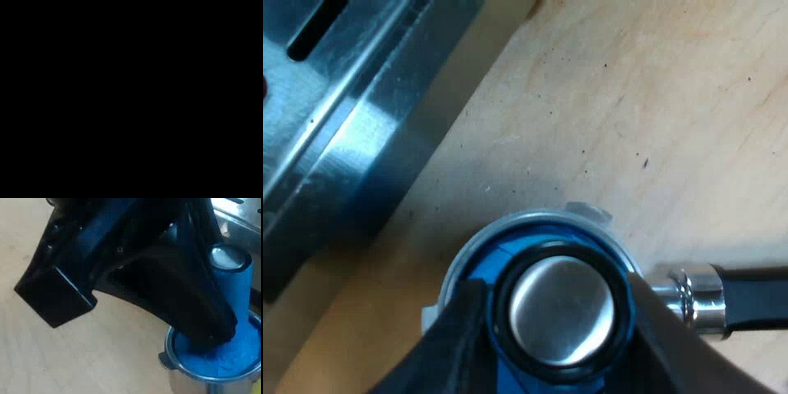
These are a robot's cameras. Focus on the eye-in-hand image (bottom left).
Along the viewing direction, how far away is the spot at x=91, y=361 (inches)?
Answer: About 13 inches from the camera.
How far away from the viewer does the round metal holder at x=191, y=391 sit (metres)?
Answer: Its depth is about 0.27 metres.
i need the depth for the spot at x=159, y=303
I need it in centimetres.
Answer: 23 centimetres, roughly.
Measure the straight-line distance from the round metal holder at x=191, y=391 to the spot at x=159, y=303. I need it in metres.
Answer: roughly 0.06 metres
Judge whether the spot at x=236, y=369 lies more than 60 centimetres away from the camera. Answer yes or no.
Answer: No
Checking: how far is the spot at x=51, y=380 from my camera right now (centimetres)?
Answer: Estimated at 33 centimetres.
